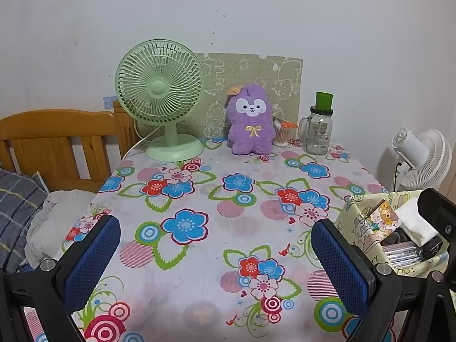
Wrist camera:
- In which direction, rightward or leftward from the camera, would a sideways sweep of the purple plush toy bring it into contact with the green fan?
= leftward
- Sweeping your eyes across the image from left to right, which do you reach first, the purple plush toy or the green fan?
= the green fan
